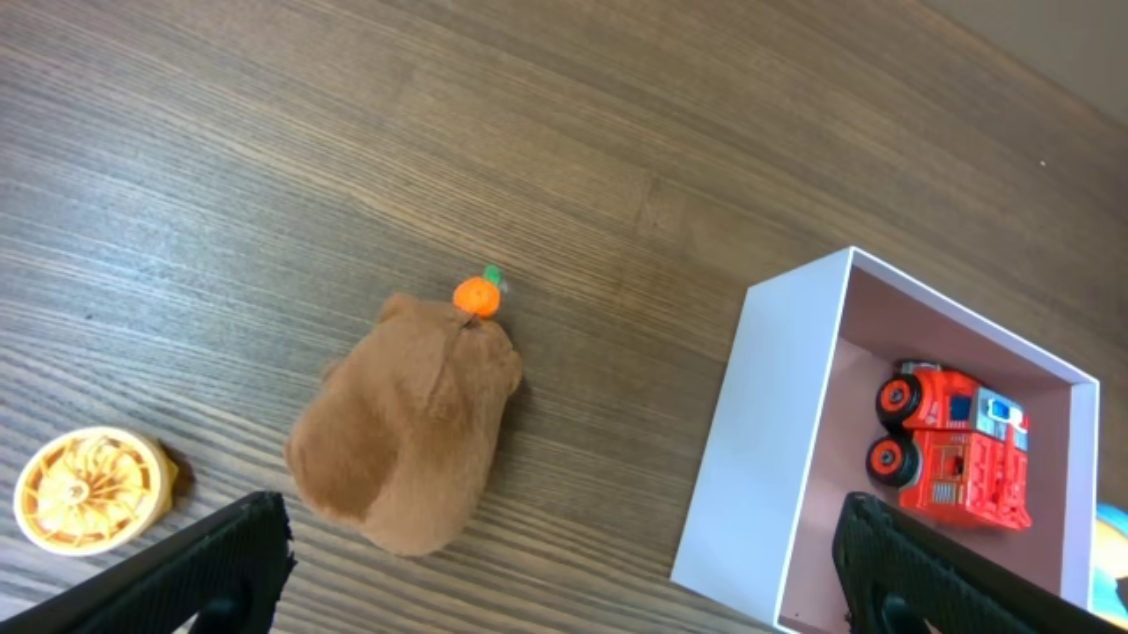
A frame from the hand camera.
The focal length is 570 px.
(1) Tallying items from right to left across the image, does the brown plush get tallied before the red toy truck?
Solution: no
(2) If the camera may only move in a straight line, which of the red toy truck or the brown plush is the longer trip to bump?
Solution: the red toy truck
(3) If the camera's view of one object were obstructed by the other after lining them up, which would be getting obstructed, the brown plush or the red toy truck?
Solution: the red toy truck
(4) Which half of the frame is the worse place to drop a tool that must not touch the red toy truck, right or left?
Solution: right
